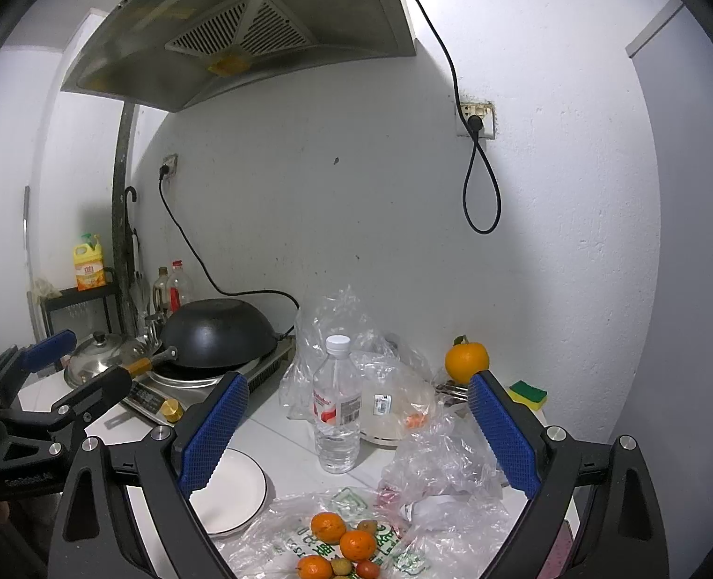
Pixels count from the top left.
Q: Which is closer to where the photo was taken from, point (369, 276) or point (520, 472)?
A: point (520, 472)
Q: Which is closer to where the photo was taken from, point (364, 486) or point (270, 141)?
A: point (364, 486)
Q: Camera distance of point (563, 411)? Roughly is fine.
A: 578mm
